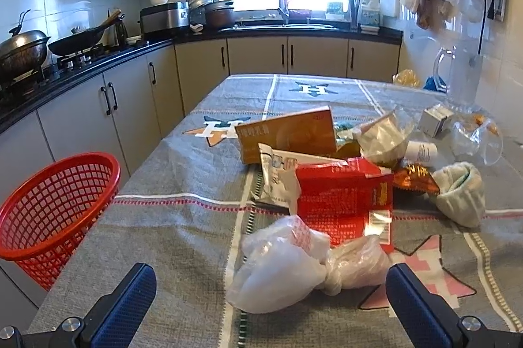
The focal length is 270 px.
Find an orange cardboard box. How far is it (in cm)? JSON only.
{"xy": [308, 131], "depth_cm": 26.4}
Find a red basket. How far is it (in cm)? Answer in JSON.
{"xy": [43, 220], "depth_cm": 30.6}
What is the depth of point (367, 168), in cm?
20.3
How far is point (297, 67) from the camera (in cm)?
154.6
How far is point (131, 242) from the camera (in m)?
0.207
